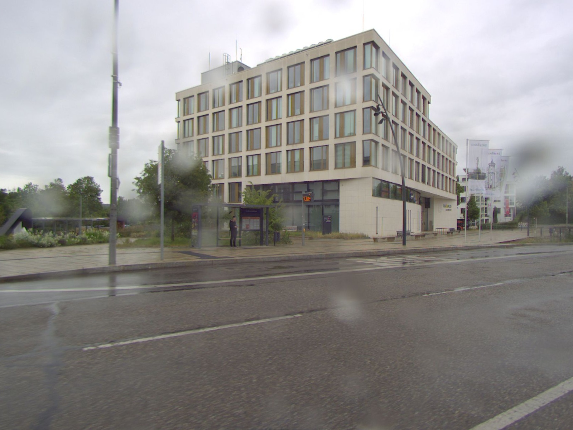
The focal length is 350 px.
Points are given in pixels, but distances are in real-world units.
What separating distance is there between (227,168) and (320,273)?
4106 centimetres

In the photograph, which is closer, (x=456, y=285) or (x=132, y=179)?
(x=456, y=285)

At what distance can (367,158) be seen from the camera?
3677 centimetres

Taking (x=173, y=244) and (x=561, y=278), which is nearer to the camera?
(x=561, y=278)

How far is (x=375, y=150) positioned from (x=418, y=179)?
16673mm

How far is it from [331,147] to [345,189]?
189 inches

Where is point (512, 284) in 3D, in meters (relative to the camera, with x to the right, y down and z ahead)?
(5.01, 1.49, 7.91)

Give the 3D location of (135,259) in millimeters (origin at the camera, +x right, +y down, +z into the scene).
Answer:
(-4654, 1326, 10809)

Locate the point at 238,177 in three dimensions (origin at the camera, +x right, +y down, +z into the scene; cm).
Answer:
(-646, -479, 4702)

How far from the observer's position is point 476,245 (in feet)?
62.3

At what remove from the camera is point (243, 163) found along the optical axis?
46.6 m

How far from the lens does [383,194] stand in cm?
3959

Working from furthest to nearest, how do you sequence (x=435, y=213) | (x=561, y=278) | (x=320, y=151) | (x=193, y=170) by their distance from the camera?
(x=435, y=213) → (x=320, y=151) → (x=193, y=170) → (x=561, y=278)

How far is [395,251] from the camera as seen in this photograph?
15919 millimetres

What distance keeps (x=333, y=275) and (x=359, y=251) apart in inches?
244

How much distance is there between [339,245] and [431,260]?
5.20 meters

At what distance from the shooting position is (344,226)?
127 ft

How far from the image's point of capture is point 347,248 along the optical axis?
14.5 meters

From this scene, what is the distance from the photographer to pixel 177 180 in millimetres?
21433

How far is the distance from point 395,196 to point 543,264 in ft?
106

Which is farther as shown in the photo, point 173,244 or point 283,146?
point 283,146

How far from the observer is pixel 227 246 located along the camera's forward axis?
2022 centimetres

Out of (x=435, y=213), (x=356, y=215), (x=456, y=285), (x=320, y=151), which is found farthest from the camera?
(x=435, y=213)
